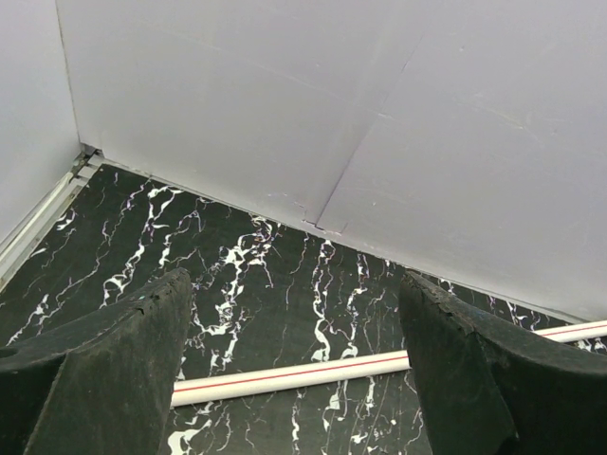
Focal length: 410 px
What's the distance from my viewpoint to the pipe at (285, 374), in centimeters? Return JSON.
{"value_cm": 48.0}
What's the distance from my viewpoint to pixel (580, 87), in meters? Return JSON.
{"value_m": 0.449}
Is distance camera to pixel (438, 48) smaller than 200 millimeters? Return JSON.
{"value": false}
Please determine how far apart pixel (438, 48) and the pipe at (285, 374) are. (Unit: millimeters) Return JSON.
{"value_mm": 405}
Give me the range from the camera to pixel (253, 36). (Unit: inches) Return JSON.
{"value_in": 18.5}
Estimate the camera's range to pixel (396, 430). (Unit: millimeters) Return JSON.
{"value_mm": 505}
